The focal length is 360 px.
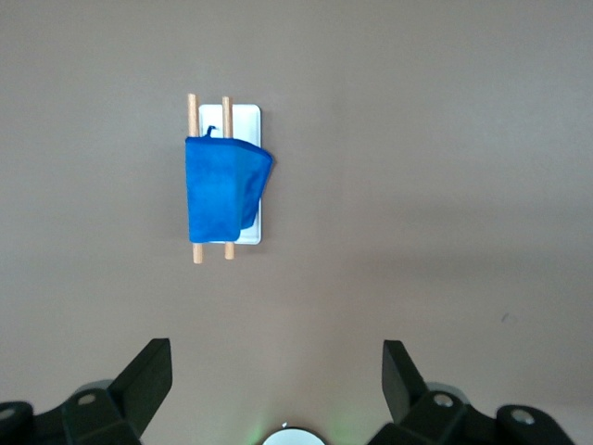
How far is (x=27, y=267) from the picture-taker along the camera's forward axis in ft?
2.299

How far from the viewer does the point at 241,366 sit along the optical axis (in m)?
0.706

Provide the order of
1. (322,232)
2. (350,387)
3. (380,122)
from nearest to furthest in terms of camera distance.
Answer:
(380,122) < (322,232) < (350,387)

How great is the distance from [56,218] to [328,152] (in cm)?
52.9

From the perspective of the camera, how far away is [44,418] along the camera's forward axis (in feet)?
0.343

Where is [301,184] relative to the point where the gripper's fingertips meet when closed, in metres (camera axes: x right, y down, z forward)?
(0.014, -0.135, 0.471)

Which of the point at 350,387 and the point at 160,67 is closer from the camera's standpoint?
the point at 160,67

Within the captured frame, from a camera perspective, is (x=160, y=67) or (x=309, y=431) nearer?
(x=160, y=67)

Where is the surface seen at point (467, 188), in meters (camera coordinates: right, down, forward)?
(0.289, -0.065, 0.615)

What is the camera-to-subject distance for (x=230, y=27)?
1.958ft

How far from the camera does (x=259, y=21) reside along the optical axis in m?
0.592

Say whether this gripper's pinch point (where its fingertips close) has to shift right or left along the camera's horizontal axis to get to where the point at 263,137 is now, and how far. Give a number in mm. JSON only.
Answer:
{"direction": "left", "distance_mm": 52}

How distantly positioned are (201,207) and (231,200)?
45 millimetres

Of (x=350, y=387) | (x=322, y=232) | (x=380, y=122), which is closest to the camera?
(x=380, y=122)

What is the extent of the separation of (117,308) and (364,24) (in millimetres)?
686

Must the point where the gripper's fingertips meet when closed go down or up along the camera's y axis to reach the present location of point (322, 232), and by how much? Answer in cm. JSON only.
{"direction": "up", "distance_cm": 5.2}

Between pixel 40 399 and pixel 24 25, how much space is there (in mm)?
728

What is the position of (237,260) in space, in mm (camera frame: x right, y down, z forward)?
(-115, 64, 669)

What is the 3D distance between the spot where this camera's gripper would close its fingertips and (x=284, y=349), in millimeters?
556

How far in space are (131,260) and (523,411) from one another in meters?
0.702

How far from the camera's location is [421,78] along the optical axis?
58.9 centimetres

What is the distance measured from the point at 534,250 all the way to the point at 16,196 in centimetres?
95.7

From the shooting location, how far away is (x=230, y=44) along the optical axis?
0.602 meters

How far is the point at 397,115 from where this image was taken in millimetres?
602

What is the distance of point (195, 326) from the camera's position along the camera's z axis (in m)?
0.698

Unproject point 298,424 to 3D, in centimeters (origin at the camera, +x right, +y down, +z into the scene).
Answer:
(-0.1, 39.8, 71.9)
